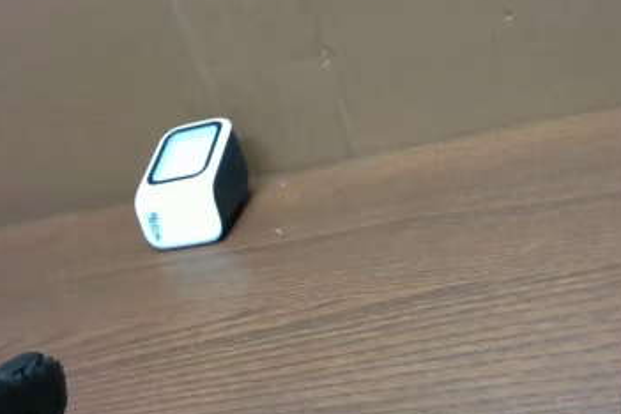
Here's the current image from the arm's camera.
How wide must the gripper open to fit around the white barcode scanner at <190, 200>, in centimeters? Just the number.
11.8
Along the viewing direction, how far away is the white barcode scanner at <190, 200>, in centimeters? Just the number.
55.5
